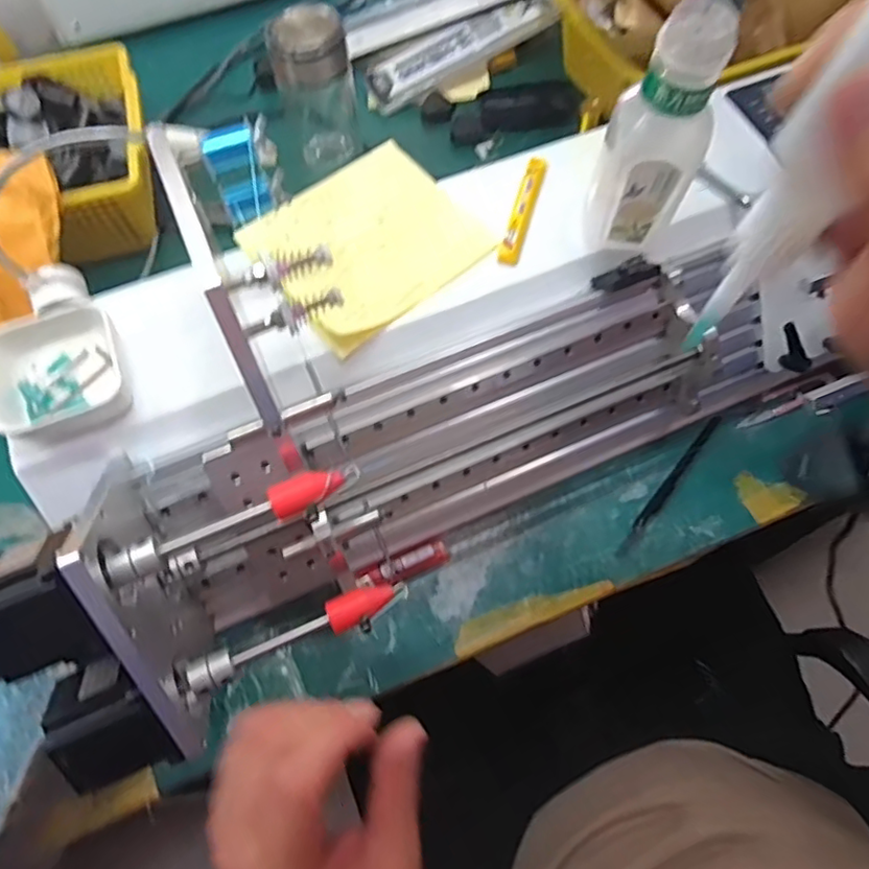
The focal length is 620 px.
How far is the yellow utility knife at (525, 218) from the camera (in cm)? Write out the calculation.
Opposite edges: (538, 156), (504, 266)
Physical size across the view ≈ 8.8 cm
Size in pixels = √((538 − 504)² + (266 − 156)²) = 115 px
Depth = focal length × physical size / size in pixels = 620 × 8.8 / 115 = 47.4 cm
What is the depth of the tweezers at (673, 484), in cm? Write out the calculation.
Opposite edges: (718, 416), (618, 556)
Physical size across the view ≈ 14.5 cm
Size in pixels = √((718 − 618)² + (556 − 416)²) = 172 px
Depth = focal length × physical size / size in pixels = 620 × 14.5 / 172 = 52.3 cm
